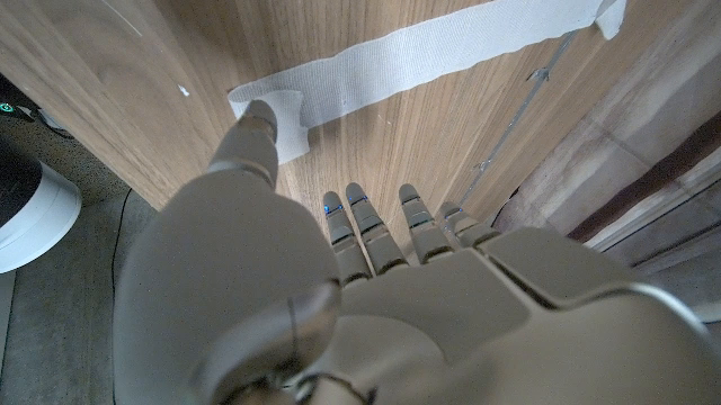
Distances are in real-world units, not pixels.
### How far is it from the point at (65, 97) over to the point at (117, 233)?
approx. 123.3 centimetres

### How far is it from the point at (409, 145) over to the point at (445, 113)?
approx. 5.3 centimetres

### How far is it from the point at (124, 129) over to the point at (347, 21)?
approx. 15.4 centimetres

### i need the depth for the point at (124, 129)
approx. 15.4 centimetres

